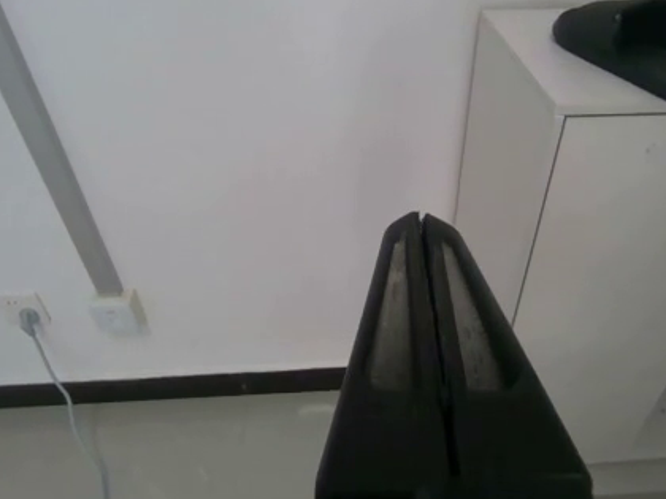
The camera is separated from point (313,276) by 79.0 cm.
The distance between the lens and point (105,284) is 77.1 cm.
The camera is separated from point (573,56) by 43.8 cm.
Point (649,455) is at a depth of 73.7 cm.
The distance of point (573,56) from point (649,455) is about 62.7 cm.
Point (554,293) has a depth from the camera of 49.0 cm.
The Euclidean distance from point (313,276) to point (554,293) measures 38.7 cm.
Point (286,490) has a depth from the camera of 84.0 cm.
